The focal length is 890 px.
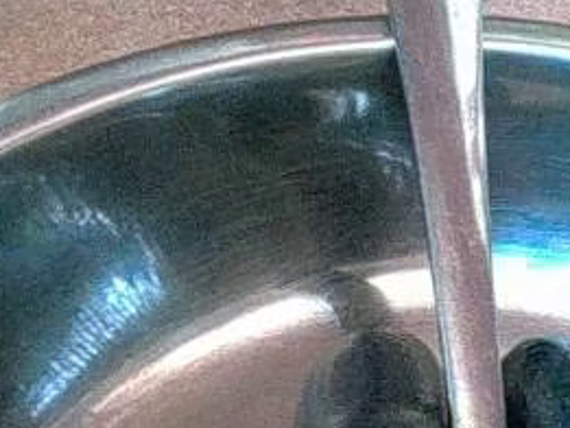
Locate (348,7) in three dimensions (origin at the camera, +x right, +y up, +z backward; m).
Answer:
(0.012, 0.036, -0.163)

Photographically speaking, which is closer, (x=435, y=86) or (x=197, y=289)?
(x=435, y=86)

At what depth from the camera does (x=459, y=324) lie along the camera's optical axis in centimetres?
8.6

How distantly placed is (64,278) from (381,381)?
4.9 centimetres

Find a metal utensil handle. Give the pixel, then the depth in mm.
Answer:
(437,46), 81 mm

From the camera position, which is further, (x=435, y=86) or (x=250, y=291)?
(x=250, y=291)

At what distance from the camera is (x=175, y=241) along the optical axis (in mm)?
122

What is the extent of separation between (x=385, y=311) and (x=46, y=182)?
51 millimetres

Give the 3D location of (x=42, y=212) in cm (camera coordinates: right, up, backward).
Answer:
(-3.0, 0.0, -11.5)

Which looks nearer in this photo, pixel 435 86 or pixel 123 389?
pixel 435 86

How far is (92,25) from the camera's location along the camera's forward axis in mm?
159

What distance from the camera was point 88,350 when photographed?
11.9cm

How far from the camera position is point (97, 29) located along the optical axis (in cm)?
15.8

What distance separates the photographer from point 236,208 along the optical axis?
13.7 cm

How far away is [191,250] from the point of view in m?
0.135

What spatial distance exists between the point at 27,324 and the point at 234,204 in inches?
1.42

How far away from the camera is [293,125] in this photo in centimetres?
12.9
